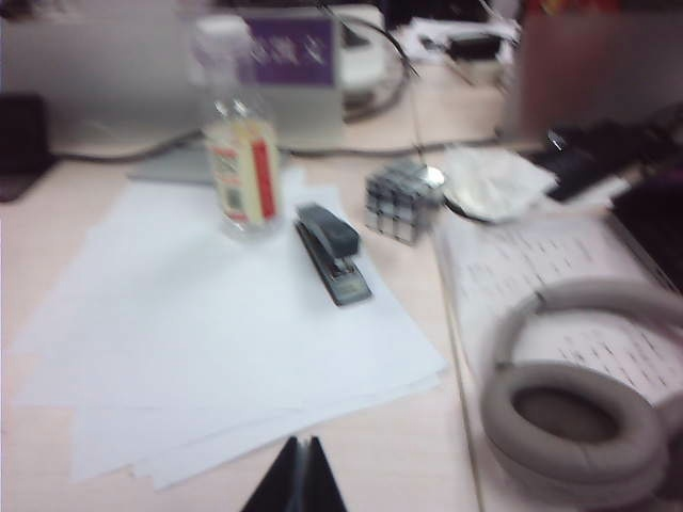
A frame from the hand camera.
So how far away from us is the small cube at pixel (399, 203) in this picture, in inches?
18.1 in
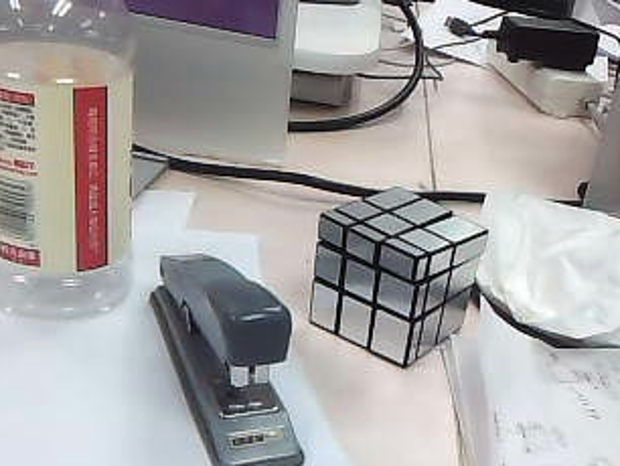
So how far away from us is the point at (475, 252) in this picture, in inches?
17.0 in
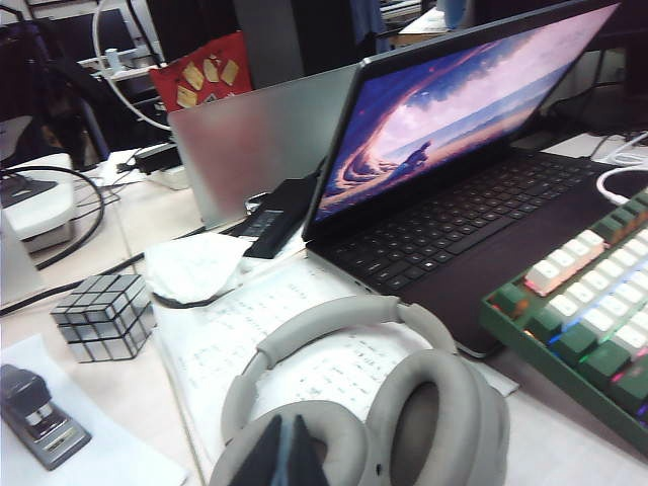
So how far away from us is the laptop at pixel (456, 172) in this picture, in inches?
23.7 in
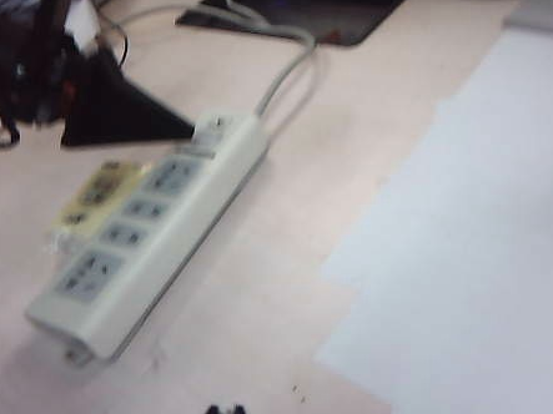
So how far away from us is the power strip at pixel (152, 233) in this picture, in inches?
13.9 in
